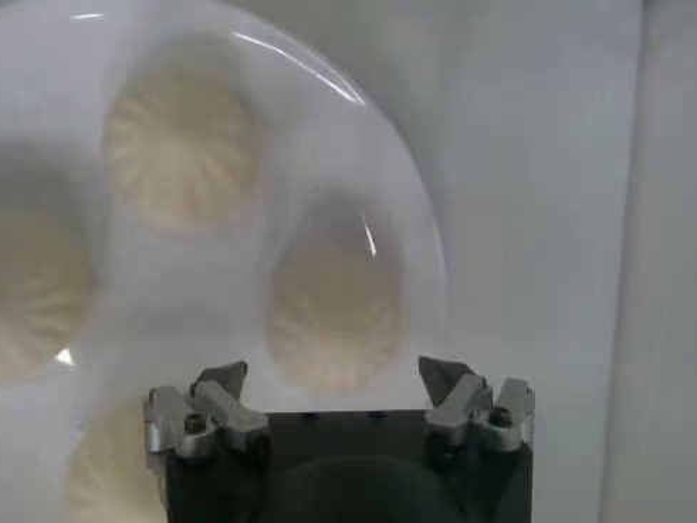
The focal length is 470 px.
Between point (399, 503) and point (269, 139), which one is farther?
point (269, 139)

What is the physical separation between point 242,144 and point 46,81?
0.321 feet

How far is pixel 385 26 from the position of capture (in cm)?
29.3

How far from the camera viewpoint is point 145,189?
237mm

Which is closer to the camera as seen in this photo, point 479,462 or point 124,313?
point 479,462

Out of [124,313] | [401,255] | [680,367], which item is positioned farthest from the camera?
[680,367]

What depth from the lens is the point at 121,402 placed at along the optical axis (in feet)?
0.807

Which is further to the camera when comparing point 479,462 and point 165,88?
point 165,88

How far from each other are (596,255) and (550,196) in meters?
0.060

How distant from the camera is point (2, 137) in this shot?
0.711 ft

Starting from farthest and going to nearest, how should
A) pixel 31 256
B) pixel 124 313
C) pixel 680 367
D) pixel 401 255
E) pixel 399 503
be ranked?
pixel 680 367, pixel 401 255, pixel 124 313, pixel 31 256, pixel 399 503

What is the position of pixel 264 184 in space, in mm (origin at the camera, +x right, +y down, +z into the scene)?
(-48, -44, 266)

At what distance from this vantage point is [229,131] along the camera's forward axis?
23.8 cm

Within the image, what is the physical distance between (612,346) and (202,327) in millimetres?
301

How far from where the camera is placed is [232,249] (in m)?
0.263

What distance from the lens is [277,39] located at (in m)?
0.248

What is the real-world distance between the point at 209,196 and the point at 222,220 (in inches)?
0.73

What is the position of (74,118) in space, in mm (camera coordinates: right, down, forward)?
(-139, -72, 228)

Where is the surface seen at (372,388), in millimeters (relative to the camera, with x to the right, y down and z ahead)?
(14, 78, 289)

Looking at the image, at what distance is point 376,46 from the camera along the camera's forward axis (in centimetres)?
29.2

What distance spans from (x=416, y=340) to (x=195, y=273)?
138 mm

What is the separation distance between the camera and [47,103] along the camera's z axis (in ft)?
0.728
